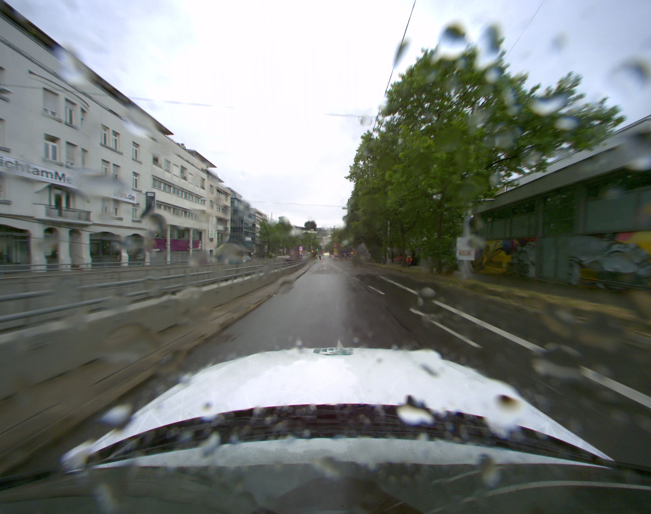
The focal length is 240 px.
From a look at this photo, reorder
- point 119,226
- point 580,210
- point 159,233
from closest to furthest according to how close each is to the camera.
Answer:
1. point 580,210
2. point 119,226
3. point 159,233

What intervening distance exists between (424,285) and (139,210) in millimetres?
33032

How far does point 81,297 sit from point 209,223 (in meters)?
39.0

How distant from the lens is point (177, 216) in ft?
122

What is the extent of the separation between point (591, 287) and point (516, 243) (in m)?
6.63

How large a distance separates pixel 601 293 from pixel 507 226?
35.0 feet

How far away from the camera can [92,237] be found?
23.0 m

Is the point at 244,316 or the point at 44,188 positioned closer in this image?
the point at 244,316

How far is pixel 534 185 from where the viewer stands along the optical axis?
14949 millimetres

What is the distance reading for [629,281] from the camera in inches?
380

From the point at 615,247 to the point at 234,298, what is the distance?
1527 cm

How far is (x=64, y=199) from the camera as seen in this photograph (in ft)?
68.2

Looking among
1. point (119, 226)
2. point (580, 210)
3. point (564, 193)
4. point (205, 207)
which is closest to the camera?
point (580, 210)

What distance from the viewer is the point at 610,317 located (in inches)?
202

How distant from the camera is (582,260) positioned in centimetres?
1170

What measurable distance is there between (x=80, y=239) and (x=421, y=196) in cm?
2885

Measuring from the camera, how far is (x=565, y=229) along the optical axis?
1469 centimetres

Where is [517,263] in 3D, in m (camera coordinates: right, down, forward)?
(13.03, 0.53, 16.99)

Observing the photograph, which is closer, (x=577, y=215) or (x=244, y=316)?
(x=244, y=316)

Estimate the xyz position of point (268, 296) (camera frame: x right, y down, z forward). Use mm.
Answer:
(-2298, 1517, 9054)

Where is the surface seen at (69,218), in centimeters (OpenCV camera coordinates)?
(-2240, -314, 2098)

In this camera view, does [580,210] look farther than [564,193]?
No

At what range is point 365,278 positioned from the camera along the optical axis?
16.9 meters
